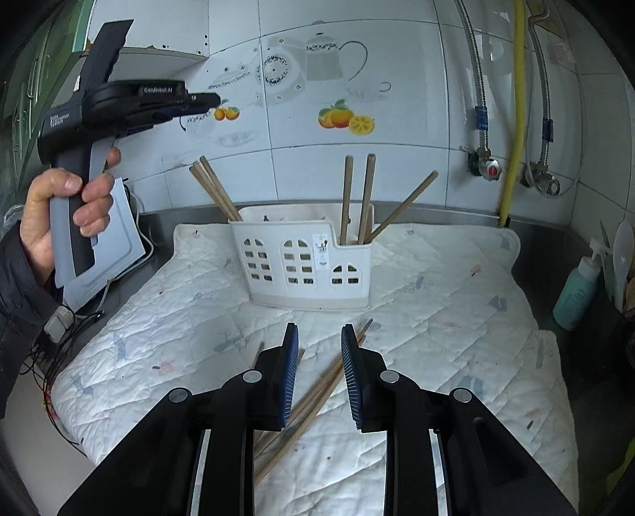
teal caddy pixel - no teal caddy in view
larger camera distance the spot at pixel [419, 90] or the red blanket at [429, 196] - not in the image
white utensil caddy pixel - [306, 264]
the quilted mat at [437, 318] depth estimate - 321 millimeters
